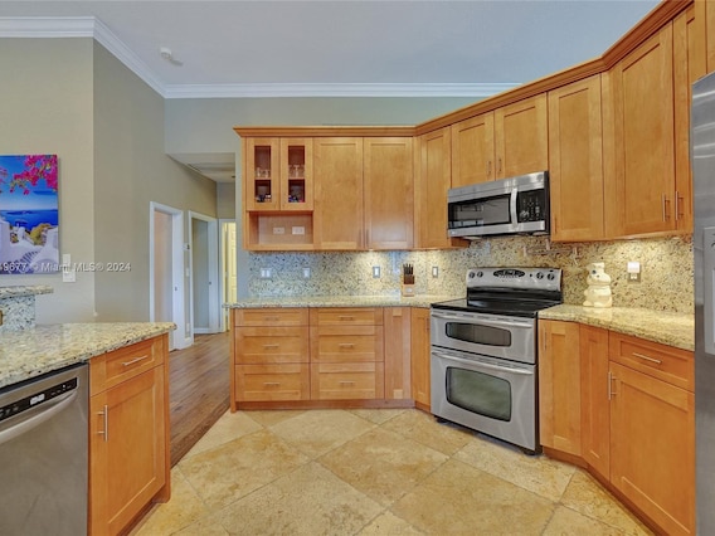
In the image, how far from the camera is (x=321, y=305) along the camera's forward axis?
8.98 feet

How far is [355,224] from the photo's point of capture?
303 centimetres

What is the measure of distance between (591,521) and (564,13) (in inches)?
129

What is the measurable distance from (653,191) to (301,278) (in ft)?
9.20

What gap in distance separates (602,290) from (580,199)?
0.63 meters

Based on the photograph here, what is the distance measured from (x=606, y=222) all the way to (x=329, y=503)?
7.59 ft

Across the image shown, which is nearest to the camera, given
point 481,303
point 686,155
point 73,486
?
point 73,486

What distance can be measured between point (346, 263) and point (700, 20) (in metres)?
2.74

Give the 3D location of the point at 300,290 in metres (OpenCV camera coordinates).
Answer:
(-0.58, 0.23, 3.36)

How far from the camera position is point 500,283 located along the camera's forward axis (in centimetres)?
266

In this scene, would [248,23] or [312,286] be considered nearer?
[248,23]

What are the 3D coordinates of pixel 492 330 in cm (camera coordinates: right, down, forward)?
(94, 43, 219)

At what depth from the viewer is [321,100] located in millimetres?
3539

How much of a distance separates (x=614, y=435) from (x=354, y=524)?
1406 mm

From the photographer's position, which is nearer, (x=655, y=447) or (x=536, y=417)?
(x=655, y=447)

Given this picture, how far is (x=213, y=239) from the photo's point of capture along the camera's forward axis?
230 inches

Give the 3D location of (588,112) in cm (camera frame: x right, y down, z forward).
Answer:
(150, -101, 202)

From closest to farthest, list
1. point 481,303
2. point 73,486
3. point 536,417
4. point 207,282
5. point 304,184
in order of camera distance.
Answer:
point 73,486
point 536,417
point 481,303
point 304,184
point 207,282

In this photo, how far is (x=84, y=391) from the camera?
49.6 inches

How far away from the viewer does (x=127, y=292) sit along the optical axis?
130 inches

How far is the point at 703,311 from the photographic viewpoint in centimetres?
109

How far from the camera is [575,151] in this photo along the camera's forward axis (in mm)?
2087

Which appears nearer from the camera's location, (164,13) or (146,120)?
(164,13)
